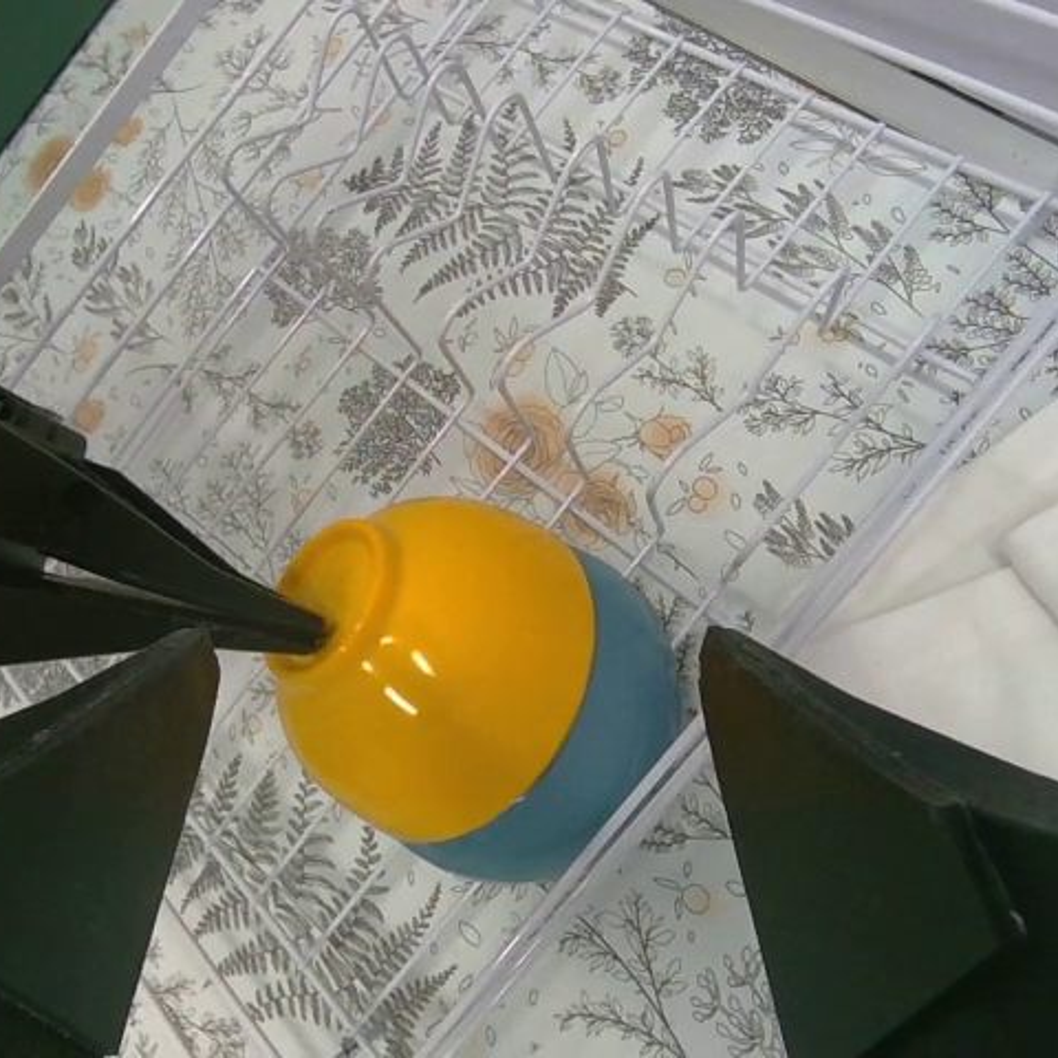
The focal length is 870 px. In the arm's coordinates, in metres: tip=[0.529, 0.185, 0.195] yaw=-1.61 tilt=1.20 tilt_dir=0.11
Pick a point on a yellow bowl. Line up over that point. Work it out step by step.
Yellow bowl: pixel (435, 704)
Where the gripper would land: (597, 709)
Gap right in the picture ≈ -0.036 m
Gap up in the picture ≈ 0.000 m
Picture right, in the arm's axes = (cos(yaw), sin(yaw)) = (cos(-1.61), sin(-1.61)) = (-0.039, -0.999)
Picture up, in the arm's axes = (-sin(yaw), cos(yaw)) = (0.999, -0.039)
Move = gap right × picture right + gap up × picture up = -0.036 × (-0.039, -0.999) + 0.000 × (0.999, -0.039) = (0.001, 0.036) m
Target = tip + move = (0.529, 0.185) + (0.001, 0.036) = (0.530, 0.221) m
Distance to move = √(0.001² + 0.036²) = 0.036 m
Lined up before moving (within 0.02 m)? 0.036 ≥ 0.02, so no
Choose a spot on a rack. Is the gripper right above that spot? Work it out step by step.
Rack: pixel (503, 265)
Where the gripper would land: (597, 709)
Gap right in the picture ≈ -0.047 m
Gap up in the picture ≈ 0.195 m
Picture right, in the arm's axes = (cos(yaw), sin(yaw)) = (cos(-1.61), sin(-1.61)) = (-0.039, -0.999)
Picture up, in the arm's axes = (-sin(yaw), cos(yaw)) = (0.999, -0.039)
Move = gap right × picture right + gap up × picture up = -0.047 × (-0.039, -0.999) + 0.195 × (0.999, -0.039) = (0.197, 0.039) m
Target = tip + move = (0.529, 0.185) + (0.197, 0.039) = (0.726, 0.224) m
Distance to move = √(0.197² + 0.039²) = 0.201 m
Lined up (within 0.02 m)? 0.201 ≥ 0.02, so no
